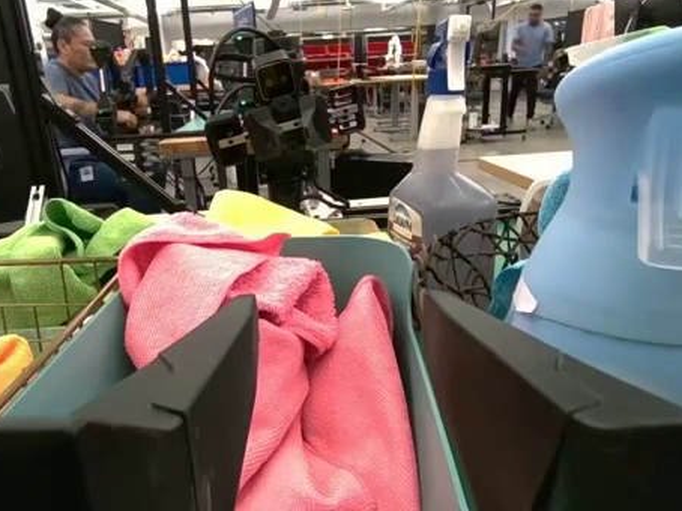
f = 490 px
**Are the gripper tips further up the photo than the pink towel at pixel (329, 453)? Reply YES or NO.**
YES.

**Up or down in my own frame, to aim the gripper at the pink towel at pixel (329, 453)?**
Down.

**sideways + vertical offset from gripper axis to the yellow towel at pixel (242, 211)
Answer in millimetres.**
61 millimetres to the left / 96 millimetres down.

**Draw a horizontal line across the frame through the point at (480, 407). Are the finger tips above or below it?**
Above.

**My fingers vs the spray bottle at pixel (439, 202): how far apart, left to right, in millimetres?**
123 millimetres to the right.

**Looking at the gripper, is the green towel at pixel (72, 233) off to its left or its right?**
Left.

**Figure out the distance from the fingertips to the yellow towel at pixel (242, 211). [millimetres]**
421 millimetres.

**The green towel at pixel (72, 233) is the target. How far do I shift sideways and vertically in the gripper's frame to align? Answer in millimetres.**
194 millimetres to the left / 81 millimetres down.

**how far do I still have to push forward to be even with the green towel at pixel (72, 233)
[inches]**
11.5 inches.

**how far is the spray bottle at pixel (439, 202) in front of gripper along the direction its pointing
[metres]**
0.326 metres.

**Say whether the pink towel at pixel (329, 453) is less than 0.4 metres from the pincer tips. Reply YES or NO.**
YES.

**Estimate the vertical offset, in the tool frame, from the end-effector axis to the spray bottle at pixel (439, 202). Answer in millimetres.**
64 millimetres down.

